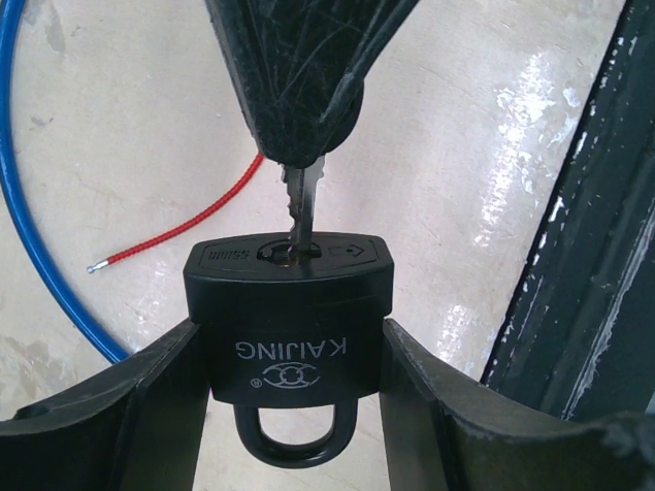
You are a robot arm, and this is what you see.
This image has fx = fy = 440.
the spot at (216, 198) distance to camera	32 cm.
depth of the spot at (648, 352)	31 cm.
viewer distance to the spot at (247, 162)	32 cm.
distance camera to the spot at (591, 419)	32 cm.
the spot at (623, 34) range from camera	29 cm.
